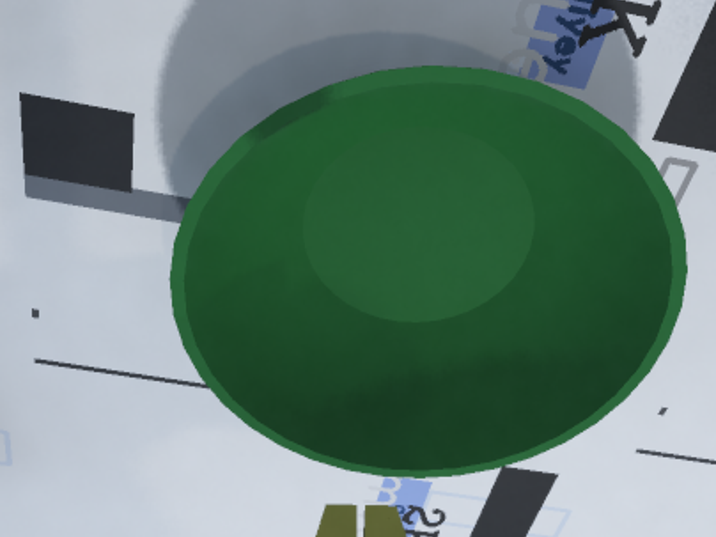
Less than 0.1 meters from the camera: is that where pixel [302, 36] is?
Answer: No.
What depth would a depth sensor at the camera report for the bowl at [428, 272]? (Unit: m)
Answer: 0.200
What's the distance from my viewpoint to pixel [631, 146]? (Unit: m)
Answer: 0.144
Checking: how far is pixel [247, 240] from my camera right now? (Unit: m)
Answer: 0.181
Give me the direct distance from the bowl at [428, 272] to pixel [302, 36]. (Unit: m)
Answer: 0.068
